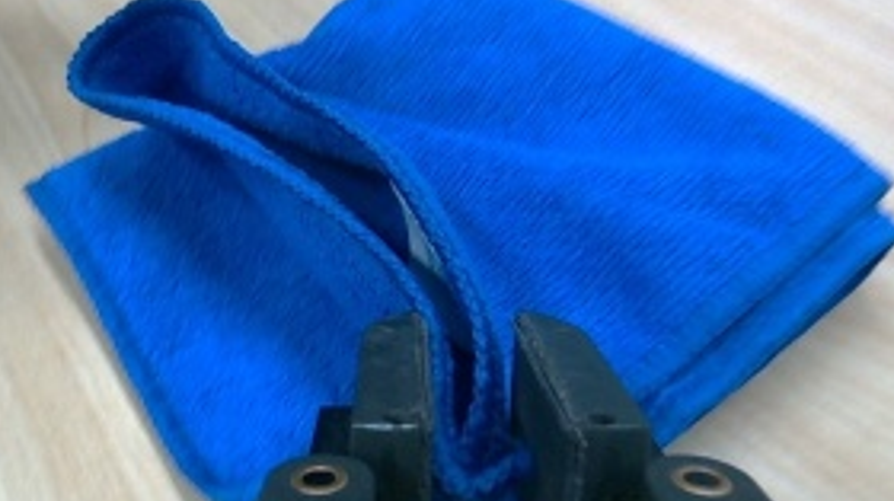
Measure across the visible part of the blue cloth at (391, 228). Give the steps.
True size: about 14.9 cm
Endpoints: (150, 410), (645, 38)
Apparent size = sqrt((645 - 150)^2 + (410 - 38)^2) = 619 px
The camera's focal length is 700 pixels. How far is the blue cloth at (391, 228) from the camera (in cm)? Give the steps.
Distance = focal length * true size / apparent size = 700 * 14.9 / 619 = 16.8 cm
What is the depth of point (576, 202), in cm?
15.0
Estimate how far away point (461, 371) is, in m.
0.112
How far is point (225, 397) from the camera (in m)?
0.144
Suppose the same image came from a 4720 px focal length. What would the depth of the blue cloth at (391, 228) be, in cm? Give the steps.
Distance = focal length * true size / apparent size = 4720 * 14.9 / 619 = 113.6 cm
